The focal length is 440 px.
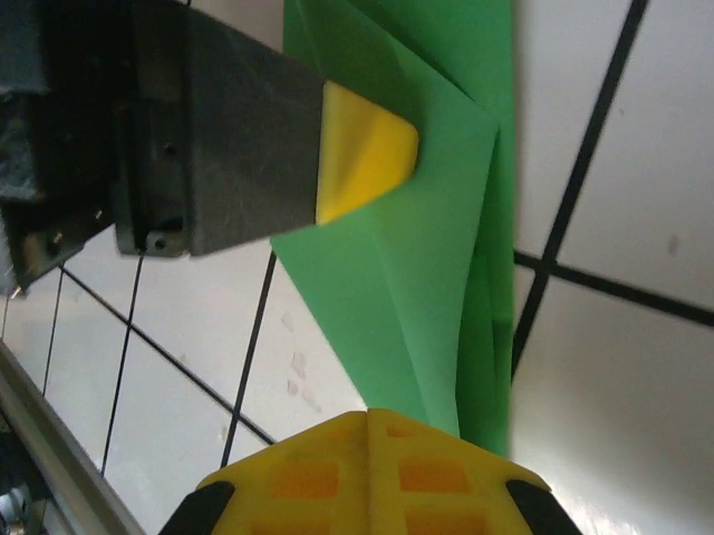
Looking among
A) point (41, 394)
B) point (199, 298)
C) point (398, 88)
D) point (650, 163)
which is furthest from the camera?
point (41, 394)

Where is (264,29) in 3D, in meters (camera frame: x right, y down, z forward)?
(-0.038, -0.101, 0.182)

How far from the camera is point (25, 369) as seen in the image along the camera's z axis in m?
0.349

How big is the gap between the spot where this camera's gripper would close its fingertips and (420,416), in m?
0.049

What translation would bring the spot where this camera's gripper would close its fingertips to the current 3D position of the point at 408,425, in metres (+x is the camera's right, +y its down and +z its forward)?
(0.008, -0.006, -0.012)

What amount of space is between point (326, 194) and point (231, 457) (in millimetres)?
138

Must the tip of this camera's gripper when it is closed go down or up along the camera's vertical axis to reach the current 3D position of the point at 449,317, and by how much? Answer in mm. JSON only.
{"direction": "up", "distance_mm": 21}

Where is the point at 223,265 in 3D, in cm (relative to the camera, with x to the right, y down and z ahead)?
(-5.9, -0.3, 19.7)

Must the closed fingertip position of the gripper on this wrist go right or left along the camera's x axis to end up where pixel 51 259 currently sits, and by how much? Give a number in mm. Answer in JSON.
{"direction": "left", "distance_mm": 72}

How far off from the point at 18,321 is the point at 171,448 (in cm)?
23.5

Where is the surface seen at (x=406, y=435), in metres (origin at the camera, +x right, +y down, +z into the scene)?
(0.009, 0.029, 0.077)

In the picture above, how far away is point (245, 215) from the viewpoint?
11.2cm

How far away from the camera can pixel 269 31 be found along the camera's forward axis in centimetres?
18.1

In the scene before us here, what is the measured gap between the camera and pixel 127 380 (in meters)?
0.248

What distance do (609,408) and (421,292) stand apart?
58 millimetres

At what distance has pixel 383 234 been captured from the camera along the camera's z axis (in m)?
0.144

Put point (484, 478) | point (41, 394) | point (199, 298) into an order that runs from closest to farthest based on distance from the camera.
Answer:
point (484, 478) → point (199, 298) → point (41, 394)

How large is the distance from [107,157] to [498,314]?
10.8 cm

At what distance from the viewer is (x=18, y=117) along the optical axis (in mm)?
80

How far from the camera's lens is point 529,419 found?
11.8 cm

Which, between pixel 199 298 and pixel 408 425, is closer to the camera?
pixel 408 425

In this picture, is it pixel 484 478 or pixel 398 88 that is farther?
pixel 398 88

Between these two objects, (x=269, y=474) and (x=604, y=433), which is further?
(x=604, y=433)

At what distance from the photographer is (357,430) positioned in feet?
0.260

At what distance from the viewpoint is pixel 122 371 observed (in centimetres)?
25.6

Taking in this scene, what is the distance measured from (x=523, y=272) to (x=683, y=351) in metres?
0.040

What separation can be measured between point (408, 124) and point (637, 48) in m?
0.058
